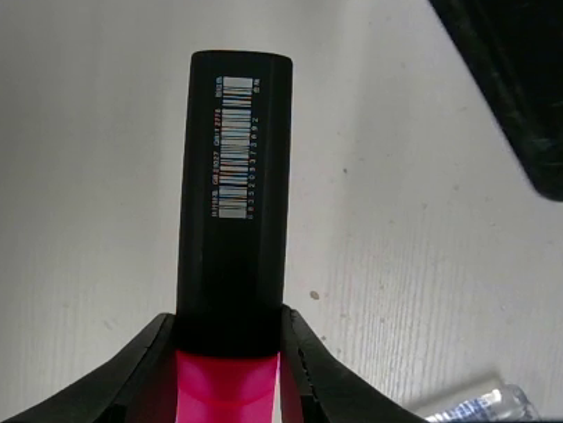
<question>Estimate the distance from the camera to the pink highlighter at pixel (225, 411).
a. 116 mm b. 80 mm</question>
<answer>b</answer>
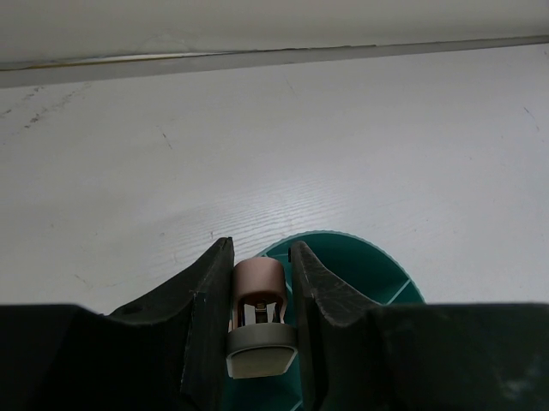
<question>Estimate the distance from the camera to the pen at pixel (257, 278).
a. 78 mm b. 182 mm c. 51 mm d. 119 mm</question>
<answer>d</answer>
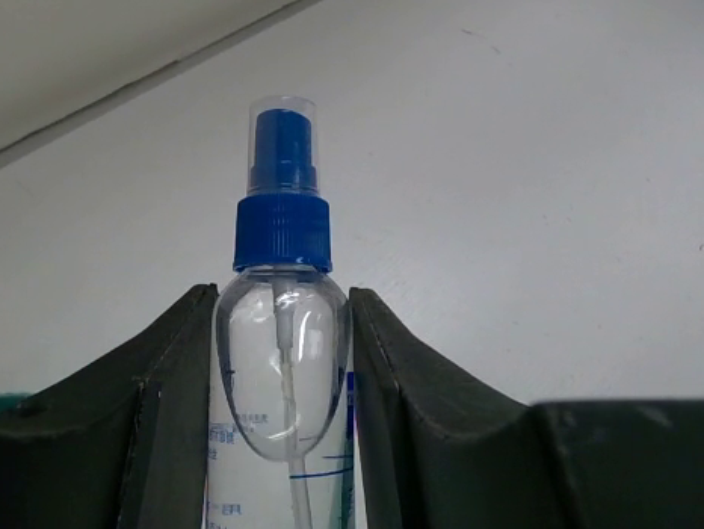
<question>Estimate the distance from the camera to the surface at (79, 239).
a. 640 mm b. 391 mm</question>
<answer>b</answer>
